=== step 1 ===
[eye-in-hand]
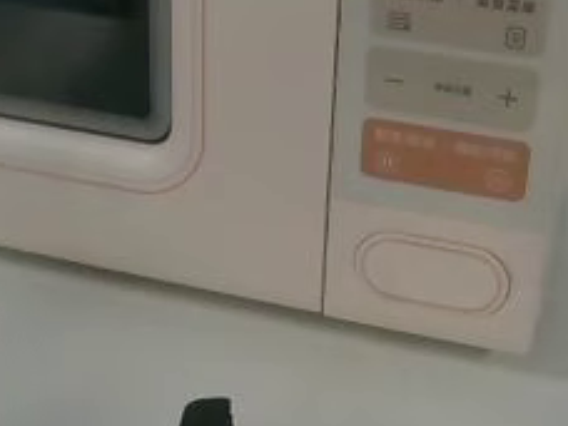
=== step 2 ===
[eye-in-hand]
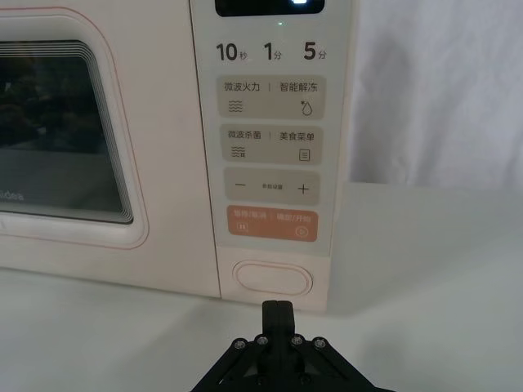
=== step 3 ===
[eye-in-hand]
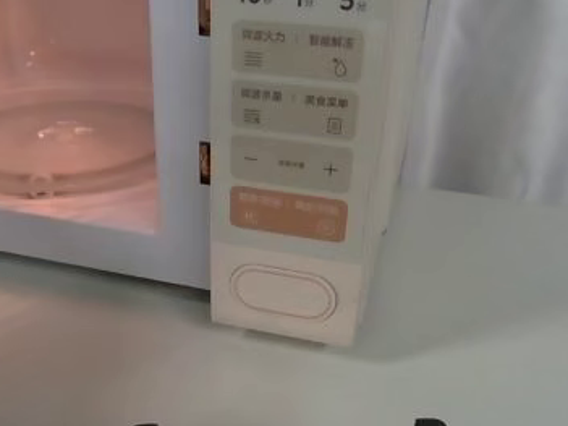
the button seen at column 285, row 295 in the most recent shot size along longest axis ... 2.2 inches.
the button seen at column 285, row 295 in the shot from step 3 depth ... 13.4 inches.
